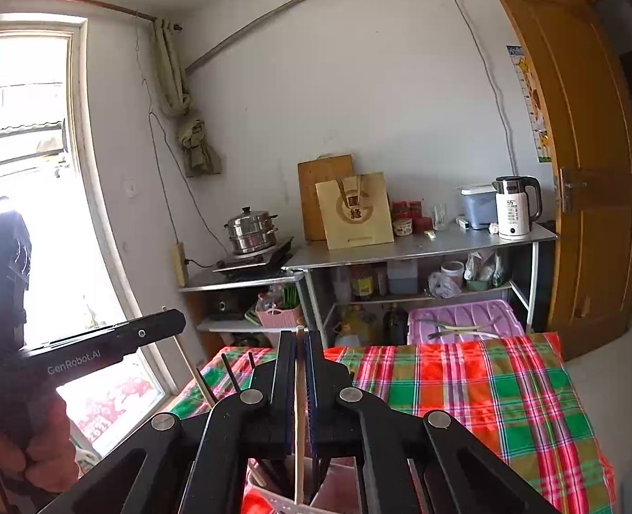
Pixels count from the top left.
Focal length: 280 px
The distance between the camera and the surface at <141, 214> comes out to four feet.
Along the camera's viewing axis, the surface at <122, 420> is four feet out.
The z-distance from the camera to the surface at <166, 349> is four feet.
